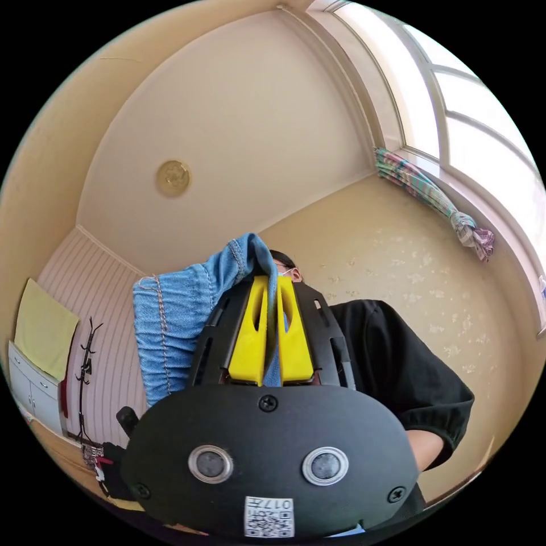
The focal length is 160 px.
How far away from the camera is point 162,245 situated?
241.8 centimetres

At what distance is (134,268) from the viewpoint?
8.713 feet

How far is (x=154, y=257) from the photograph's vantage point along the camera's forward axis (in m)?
2.576

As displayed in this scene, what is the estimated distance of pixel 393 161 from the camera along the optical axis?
1314mm
